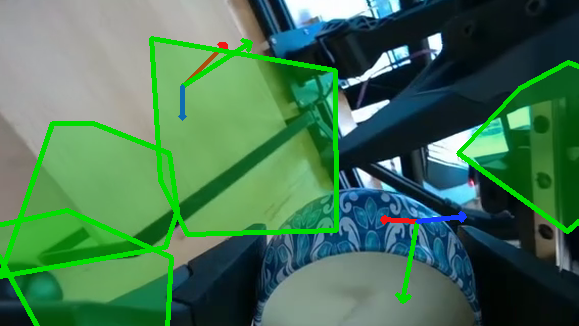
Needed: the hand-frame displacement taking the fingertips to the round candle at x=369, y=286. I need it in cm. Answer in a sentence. The move that takes the tool tip to the round candle at x=369, y=286, in its own frame, is 0.0 centimeters to the right, 0.1 centimeters down and 2.4 centimeters back.
